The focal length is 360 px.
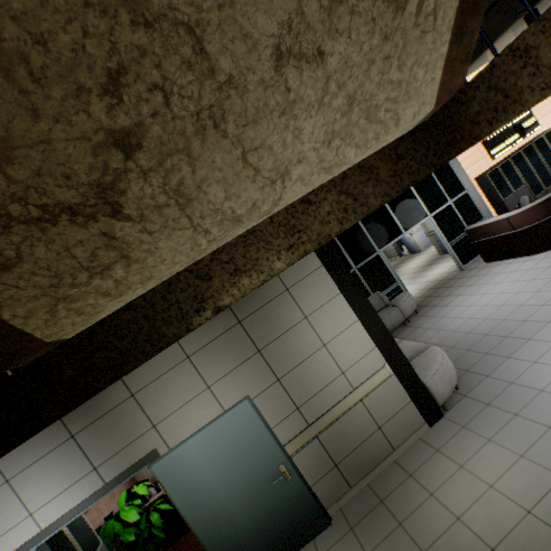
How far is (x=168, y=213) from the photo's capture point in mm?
1460

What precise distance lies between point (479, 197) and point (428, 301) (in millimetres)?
4127

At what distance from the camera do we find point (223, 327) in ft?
16.5

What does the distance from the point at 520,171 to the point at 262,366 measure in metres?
11.1

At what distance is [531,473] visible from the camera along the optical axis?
11.8ft

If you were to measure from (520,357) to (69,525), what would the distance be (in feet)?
23.8

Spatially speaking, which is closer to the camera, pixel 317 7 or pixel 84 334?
pixel 317 7

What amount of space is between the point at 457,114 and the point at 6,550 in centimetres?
637

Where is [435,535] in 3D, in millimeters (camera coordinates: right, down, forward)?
(1685, 2730, 3698)

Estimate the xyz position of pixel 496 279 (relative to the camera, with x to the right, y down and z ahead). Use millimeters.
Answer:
(5632, 102, 8713)

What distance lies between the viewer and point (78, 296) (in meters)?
1.51

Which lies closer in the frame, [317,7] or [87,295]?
[317,7]

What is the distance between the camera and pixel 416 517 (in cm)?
404

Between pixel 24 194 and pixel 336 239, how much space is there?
9.85 metres

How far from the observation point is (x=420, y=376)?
5497mm

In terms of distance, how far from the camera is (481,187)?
11.3 meters

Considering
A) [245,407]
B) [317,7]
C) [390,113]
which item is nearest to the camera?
[317,7]

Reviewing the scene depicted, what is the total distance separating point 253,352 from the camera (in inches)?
199

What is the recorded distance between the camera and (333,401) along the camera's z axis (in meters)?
5.13

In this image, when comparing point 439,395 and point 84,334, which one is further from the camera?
point 439,395

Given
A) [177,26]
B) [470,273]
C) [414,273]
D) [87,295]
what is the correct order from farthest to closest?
1. [414,273]
2. [470,273]
3. [87,295]
4. [177,26]

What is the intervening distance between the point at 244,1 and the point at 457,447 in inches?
208

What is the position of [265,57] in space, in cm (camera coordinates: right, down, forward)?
(-3, -74, 122)
